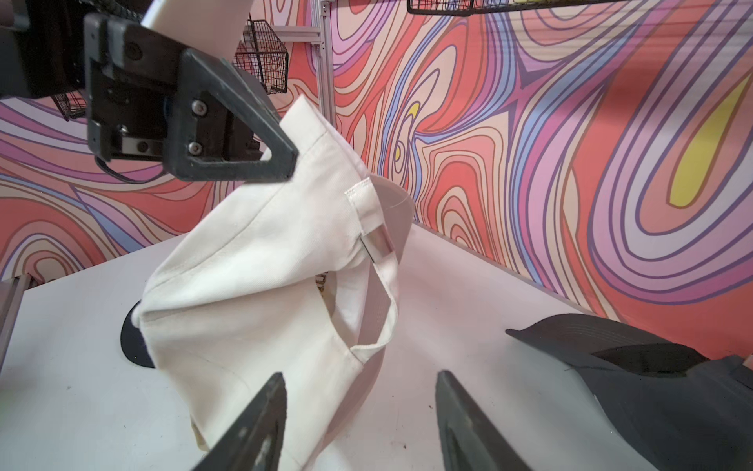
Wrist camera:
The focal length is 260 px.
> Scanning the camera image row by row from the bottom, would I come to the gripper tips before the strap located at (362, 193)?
yes
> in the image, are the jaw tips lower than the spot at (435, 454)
no
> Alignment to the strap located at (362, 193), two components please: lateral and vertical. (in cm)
left by 0.2, up by 4.3
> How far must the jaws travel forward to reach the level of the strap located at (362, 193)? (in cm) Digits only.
7.4
